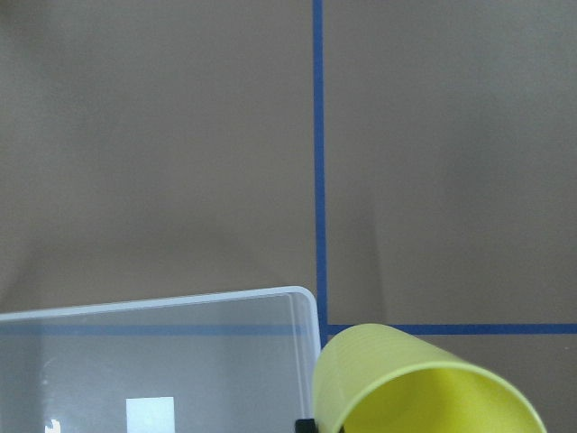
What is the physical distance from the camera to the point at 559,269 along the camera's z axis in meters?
0.418

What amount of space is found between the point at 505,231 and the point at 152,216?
350mm

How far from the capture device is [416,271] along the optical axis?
415 mm

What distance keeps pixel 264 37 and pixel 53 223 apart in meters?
0.280

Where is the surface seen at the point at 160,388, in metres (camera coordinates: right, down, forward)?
(-0.123, 0.162, 0.402)

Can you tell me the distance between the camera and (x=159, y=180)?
1.361 feet

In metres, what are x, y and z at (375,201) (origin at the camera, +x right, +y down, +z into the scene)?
(0.086, -0.017, 0.418)

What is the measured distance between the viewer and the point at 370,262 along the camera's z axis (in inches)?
16.31

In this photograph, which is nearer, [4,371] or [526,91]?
[4,371]

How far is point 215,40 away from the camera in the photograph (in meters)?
0.425

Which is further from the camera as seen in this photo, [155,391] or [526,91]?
[526,91]

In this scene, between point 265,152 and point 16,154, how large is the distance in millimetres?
246

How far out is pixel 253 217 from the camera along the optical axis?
414 millimetres

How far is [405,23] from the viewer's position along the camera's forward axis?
431 mm

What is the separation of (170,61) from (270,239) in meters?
0.205

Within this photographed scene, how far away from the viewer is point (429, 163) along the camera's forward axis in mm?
422

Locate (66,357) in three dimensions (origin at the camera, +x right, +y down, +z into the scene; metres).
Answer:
(-0.214, 0.133, 0.402)

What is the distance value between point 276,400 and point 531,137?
366 mm

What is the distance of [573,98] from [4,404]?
0.642 metres

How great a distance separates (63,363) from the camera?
0.401 m
